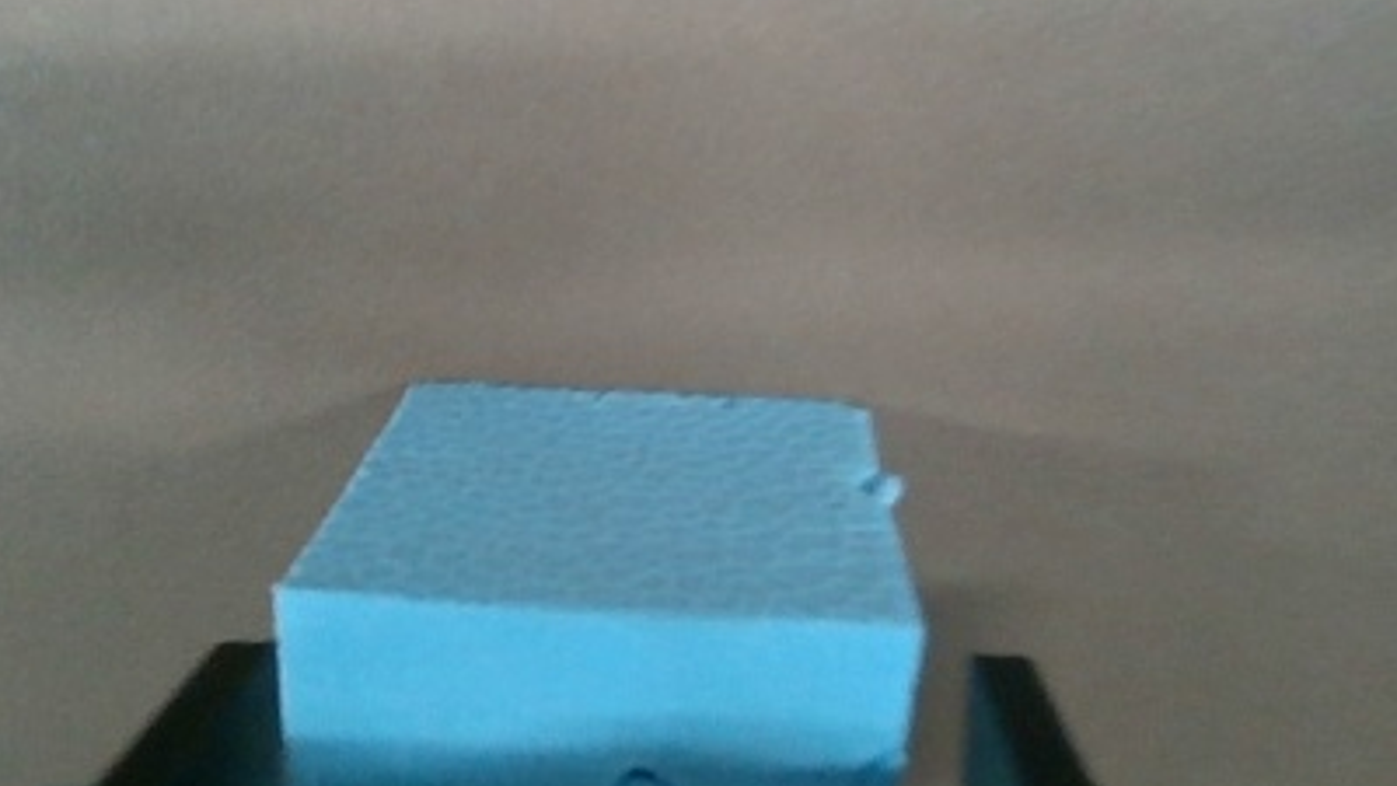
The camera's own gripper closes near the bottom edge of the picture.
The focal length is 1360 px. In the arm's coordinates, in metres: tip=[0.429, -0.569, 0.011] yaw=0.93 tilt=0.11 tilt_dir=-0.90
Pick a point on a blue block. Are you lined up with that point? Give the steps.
Blue block: at (598, 592)
Going straight down, the gripper lands at: (624, 750)
Gap right in the image ≈ 0.002 m
Gap up in the image ≈ 0.038 m
Image right, in the arm's axes = (cos(yaw), sin(yaw)) = (cos(0.93), sin(0.93)) = (0.598, 0.802)
Image up, in the arm's axes = (-sin(yaw), cos(yaw)) = (-0.802, 0.598)
Move = gap right × image right + gap up × image up = 0.002 × (0.598, 0.802) + 0.038 × (-0.802, 0.598) = (-0.029, 0.024) m
Target = tip + move = (0.429, -0.569) + (-0.029, 0.024) = (0.400, -0.545) m
Distance to move = √((-0.029)² + 0.024²) = 0.038 m
Lined up (within 0.02 m)? 0.038 ≥ 0.02, so no
